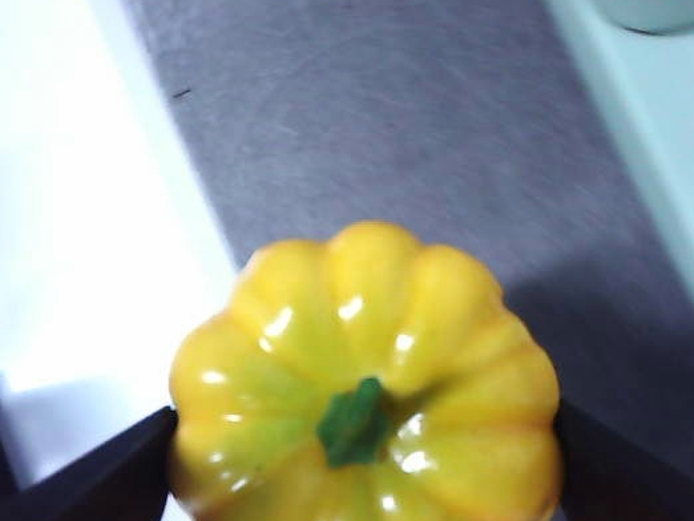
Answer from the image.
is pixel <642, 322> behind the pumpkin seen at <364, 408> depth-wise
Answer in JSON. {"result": true}
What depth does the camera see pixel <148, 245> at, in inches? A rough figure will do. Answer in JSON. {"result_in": 10}
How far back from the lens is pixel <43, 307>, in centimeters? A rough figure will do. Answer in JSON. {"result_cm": 26}
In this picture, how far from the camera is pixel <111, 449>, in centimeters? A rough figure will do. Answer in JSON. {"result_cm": 10}
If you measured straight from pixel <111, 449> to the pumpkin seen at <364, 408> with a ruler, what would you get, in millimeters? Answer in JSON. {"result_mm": 43}
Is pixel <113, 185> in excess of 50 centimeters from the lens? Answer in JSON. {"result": false}
